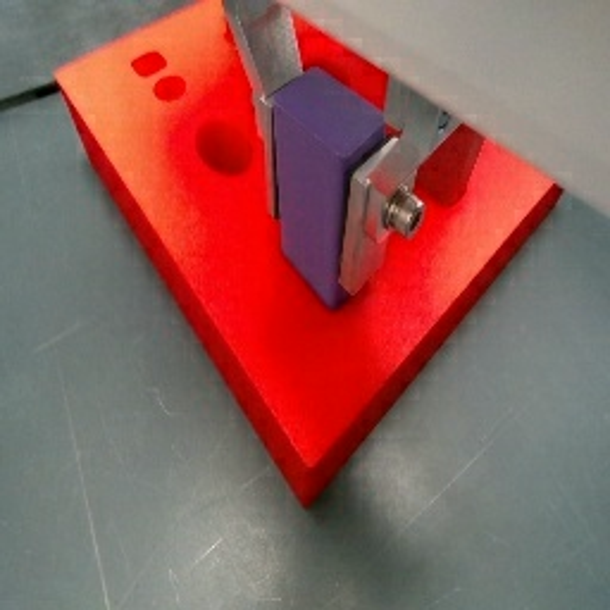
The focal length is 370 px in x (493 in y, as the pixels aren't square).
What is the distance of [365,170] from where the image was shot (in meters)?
0.107

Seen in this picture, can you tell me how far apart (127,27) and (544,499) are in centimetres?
37.6

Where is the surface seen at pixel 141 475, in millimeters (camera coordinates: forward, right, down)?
(169, -71, 57)

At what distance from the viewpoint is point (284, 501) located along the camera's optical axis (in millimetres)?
165

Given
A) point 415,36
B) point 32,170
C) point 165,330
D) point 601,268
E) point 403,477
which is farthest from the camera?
point 32,170

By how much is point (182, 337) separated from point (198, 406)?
0.032m

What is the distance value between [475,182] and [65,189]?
0.822 ft

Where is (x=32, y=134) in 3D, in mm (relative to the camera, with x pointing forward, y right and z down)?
(269, -194, -95)

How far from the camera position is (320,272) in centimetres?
14.1

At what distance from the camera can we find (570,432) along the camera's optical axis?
182 mm

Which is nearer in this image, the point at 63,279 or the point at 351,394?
the point at 351,394

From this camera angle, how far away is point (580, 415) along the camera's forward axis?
0.186 meters

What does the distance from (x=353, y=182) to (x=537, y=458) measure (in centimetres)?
14.4

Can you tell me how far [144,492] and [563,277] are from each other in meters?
0.249

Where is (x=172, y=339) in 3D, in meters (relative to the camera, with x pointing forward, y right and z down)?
(0.199, -0.067, 0.013)

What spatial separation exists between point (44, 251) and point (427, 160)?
22.1 centimetres

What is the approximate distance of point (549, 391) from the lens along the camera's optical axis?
191 millimetres

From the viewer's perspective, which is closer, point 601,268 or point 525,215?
point 525,215

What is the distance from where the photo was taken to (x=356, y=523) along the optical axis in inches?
6.40

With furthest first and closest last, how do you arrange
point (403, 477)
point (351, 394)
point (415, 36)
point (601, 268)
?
point (601, 268)
point (403, 477)
point (351, 394)
point (415, 36)

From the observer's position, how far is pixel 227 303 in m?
0.150

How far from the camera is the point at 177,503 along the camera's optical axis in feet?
0.538

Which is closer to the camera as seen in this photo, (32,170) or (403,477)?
(403,477)
